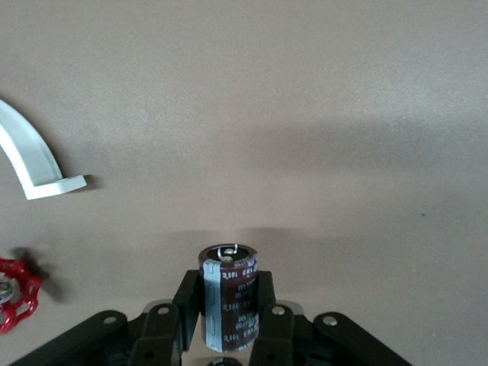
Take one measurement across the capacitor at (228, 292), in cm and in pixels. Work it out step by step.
Physical size ≈ 5.3 cm
Edges: (228, 244), (229, 351)
Apparent size = √((229 − 228)² + (351 − 244)²) = 107 px
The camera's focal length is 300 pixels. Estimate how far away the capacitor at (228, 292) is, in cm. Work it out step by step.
Distance from the camera = focal length × physical size ÷ apparent size = 300 × 5.3 ÷ 107 = 14.9 cm
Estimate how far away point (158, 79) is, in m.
0.187
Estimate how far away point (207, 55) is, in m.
0.184
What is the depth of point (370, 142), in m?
0.189
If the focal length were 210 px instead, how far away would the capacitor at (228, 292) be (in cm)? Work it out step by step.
Distance from the camera = focal length × physical size ÷ apparent size = 210 × 5.3 ÷ 107 = 10.4 cm
